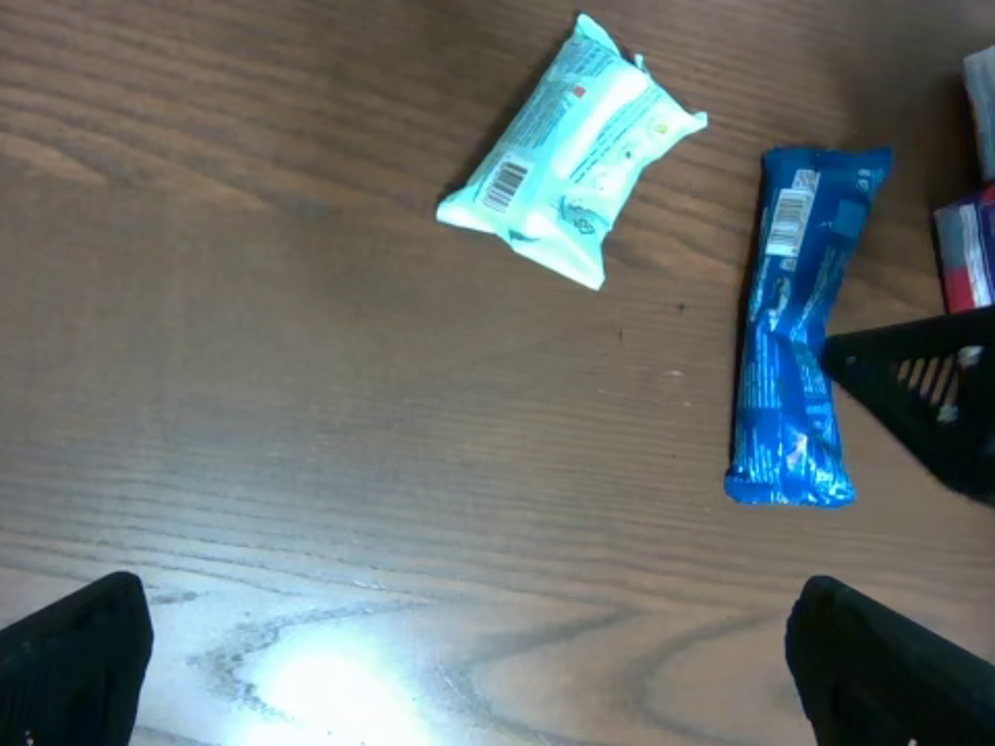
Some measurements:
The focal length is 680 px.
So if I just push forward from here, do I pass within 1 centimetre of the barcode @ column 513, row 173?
Nope.
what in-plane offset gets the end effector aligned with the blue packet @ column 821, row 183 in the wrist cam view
Right: 18.3 centimetres, then up: 0.9 centimetres.
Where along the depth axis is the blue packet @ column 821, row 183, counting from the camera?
34.4 centimetres.
